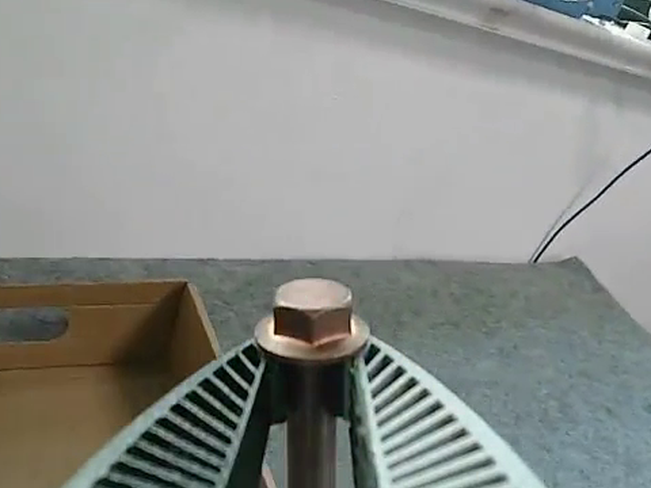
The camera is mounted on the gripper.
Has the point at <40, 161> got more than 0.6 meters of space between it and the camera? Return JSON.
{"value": false}

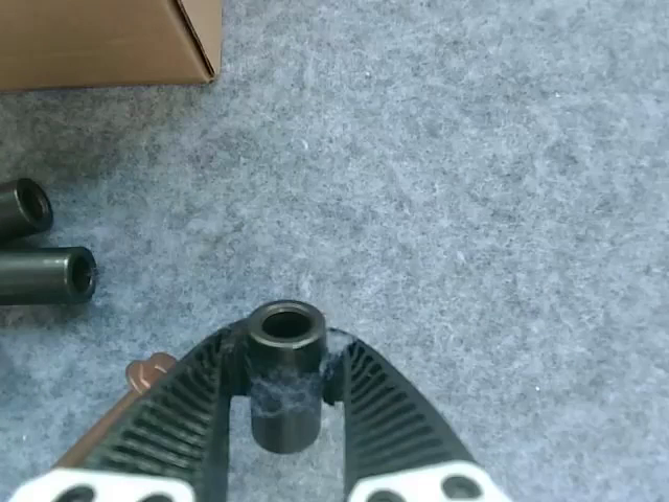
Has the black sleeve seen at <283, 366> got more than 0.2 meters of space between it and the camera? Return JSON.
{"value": false}

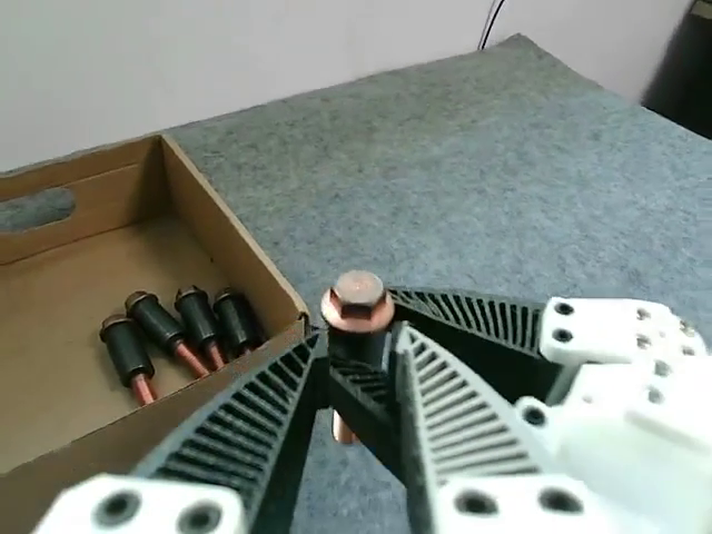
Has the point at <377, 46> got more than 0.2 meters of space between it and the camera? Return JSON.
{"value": true}

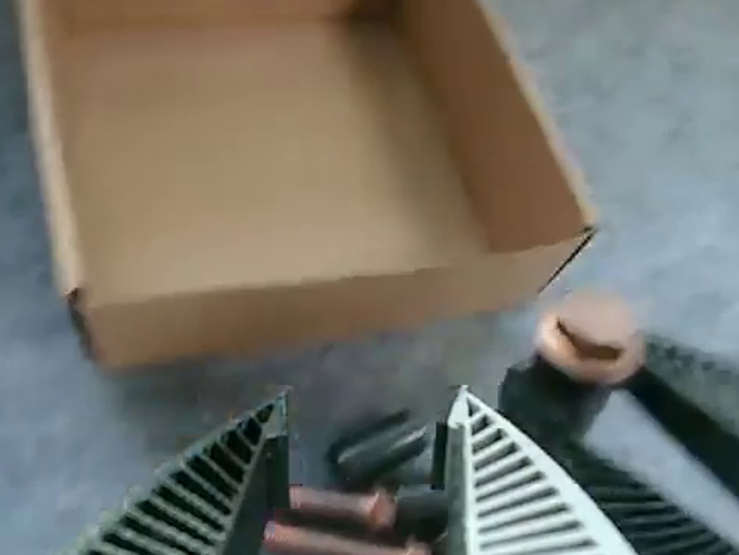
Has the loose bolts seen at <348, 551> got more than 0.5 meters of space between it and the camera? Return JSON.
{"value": false}

